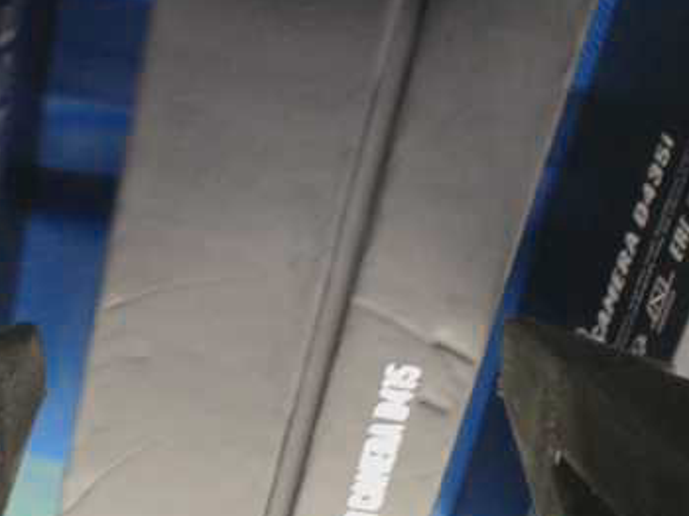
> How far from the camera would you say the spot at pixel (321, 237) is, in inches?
about 6.8 inches
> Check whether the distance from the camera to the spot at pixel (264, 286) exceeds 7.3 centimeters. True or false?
true
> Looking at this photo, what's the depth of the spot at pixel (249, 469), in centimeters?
about 18.6 centimeters
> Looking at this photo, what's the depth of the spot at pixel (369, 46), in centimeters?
about 16.4 centimeters
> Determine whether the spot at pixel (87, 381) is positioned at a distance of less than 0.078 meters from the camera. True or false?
false
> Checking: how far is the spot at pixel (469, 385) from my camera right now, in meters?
about 0.182 meters
